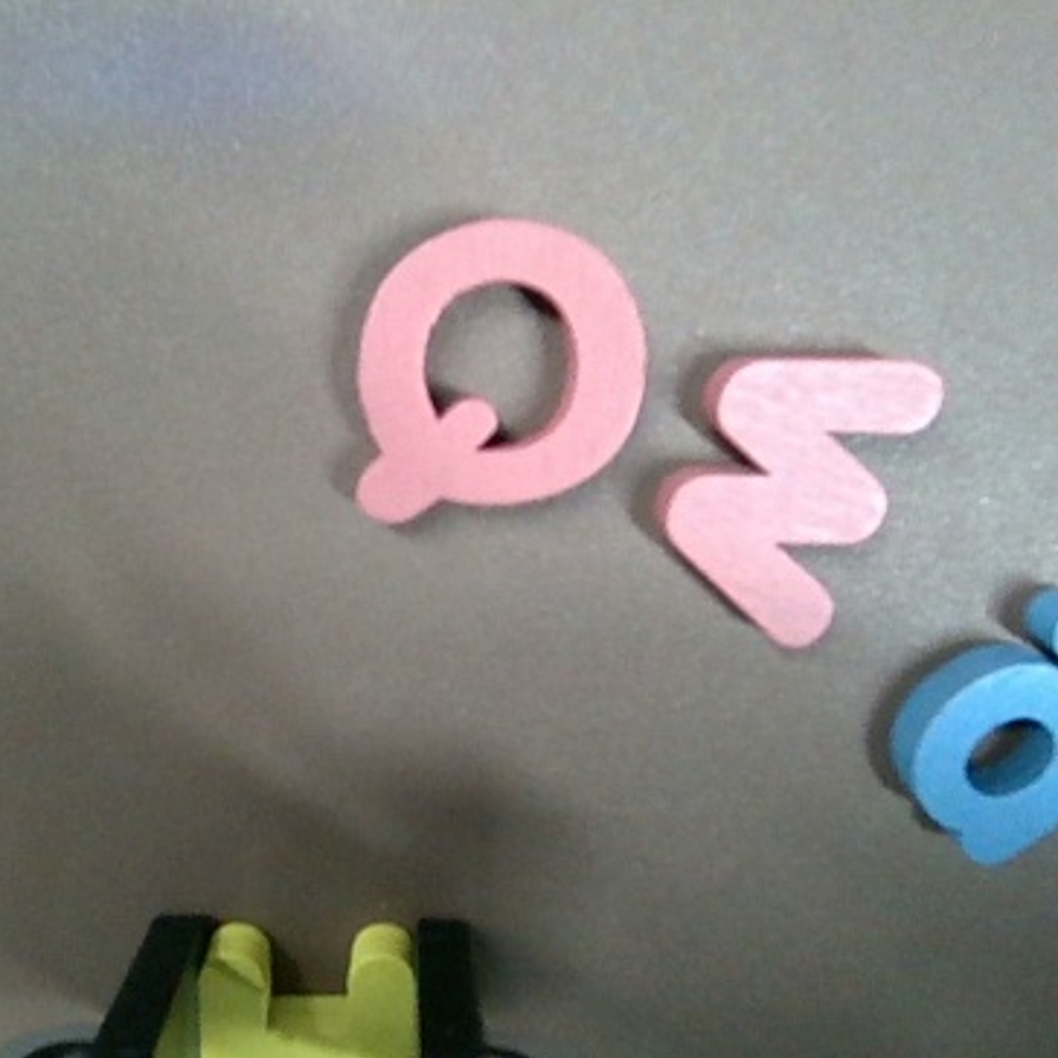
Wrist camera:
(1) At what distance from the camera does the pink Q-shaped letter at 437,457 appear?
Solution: 12.9 centimeters
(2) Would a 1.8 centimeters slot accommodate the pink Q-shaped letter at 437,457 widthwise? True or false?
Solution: false
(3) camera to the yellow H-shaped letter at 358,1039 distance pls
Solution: 14.9 centimeters
